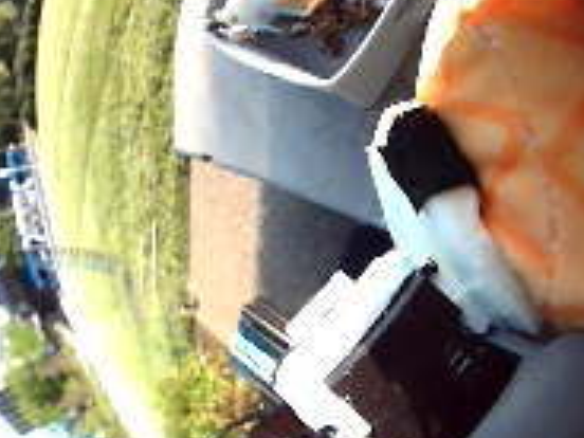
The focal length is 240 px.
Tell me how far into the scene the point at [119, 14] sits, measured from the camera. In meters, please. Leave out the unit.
1.39
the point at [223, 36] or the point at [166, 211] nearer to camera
point at [223, 36]
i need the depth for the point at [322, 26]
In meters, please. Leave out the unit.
0.30
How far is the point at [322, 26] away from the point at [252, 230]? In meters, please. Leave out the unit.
1.07
